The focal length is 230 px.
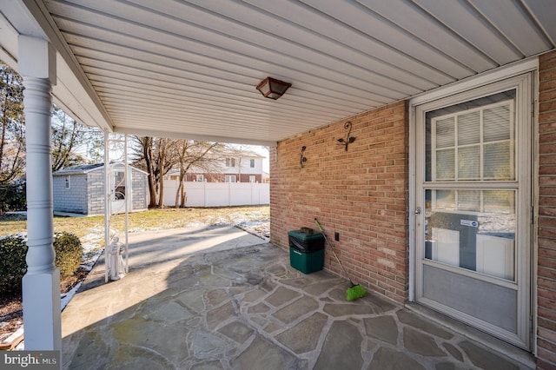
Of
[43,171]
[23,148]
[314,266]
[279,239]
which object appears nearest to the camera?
[43,171]

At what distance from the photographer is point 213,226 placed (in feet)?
29.2

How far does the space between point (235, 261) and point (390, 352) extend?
326 cm

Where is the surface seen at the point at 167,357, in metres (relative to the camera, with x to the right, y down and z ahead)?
(-1.09, 1.70, 2.25)

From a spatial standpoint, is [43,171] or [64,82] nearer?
[43,171]

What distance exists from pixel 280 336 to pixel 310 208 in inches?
105

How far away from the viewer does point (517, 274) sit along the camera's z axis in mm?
2277

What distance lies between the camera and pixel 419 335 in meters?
2.51

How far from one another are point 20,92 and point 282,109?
1211cm

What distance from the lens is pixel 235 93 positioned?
9.20 ft

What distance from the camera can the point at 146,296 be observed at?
3.43 m

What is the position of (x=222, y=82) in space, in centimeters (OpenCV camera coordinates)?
(-60, -113, 250)

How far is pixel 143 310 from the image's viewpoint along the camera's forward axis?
120 inches

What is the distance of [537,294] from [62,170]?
677 inches

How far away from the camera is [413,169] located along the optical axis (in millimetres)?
3088

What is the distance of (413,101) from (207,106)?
280 cm

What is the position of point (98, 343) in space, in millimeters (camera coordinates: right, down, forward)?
(-1904, 1683, 2424)

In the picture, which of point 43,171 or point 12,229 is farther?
point 12,229

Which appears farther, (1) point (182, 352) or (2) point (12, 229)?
(2) point (12, 229)

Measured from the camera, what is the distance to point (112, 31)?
1.63 metres

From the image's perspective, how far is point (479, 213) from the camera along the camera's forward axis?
101 inches

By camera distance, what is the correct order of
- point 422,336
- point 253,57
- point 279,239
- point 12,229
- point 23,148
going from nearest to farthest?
point 253,57 < point 422,336 < point 279,239 < point 12,229 < point 23,148

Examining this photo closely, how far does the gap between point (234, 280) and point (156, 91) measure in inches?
122
